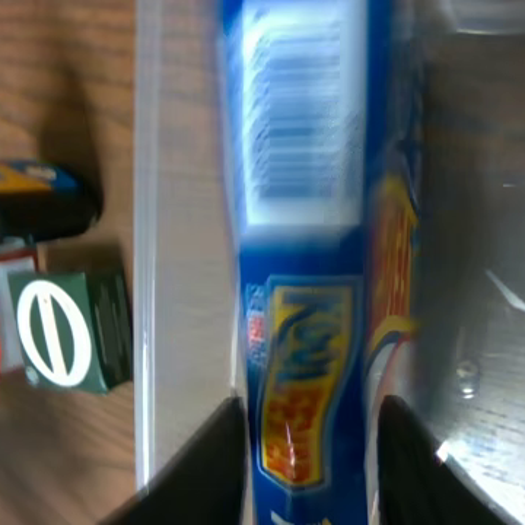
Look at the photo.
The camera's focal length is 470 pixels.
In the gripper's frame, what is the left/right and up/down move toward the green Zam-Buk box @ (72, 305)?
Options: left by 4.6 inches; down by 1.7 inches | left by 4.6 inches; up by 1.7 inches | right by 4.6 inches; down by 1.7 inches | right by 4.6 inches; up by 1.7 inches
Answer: left by 4.6 inches; down by 1.7 inches
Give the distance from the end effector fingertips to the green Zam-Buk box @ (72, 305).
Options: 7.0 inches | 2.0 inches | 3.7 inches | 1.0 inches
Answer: 7.0 inches
